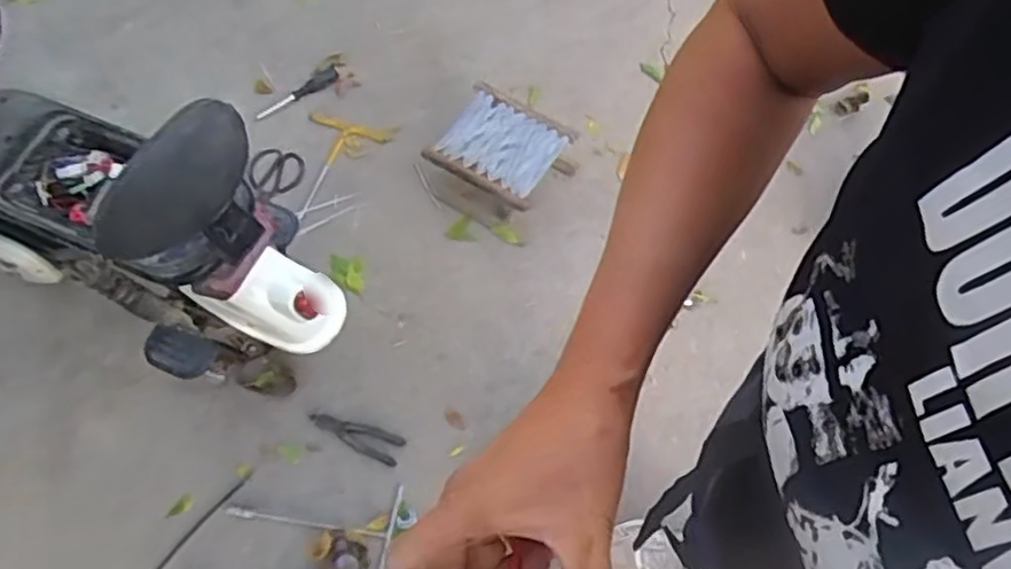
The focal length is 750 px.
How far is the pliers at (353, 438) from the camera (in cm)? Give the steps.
Edges: (308, 415), (394, 455)
Physical size parallel to the image plane ≈ 17.0 cm
Size in pixels = √((394 - 308)² + (455 - 415)²) = 95 px
Distance = focal length × physical size / size in pixels = 750 × 17.0 / 95 = 134.2 cm
